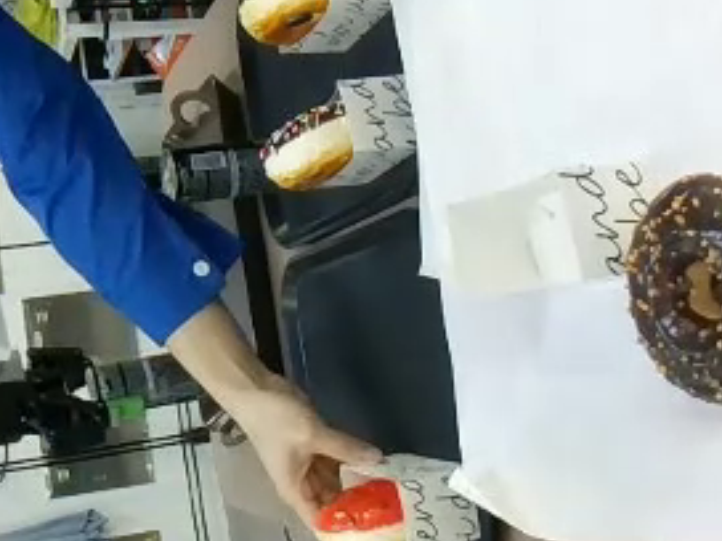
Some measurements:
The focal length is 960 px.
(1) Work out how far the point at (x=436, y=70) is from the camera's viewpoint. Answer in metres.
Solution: 0.54 metres.
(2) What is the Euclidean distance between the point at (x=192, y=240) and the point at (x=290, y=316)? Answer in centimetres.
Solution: 15 centimetres.
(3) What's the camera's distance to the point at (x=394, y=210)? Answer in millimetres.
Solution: 704 millimetres.
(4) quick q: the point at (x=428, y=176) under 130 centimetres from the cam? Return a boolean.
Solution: True
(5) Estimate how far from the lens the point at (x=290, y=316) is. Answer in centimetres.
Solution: 92 centimetres.
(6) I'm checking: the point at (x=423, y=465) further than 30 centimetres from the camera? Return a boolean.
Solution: True
